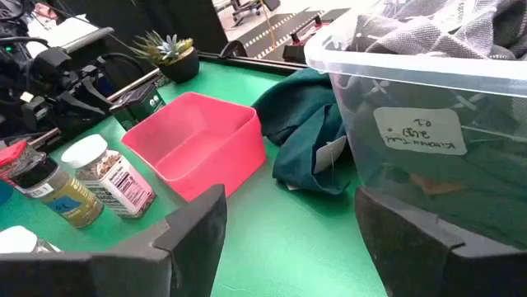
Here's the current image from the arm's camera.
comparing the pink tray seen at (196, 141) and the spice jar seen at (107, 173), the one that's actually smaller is the spice jar.
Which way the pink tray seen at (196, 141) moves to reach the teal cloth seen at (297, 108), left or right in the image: right.
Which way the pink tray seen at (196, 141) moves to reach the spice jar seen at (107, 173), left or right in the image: left.
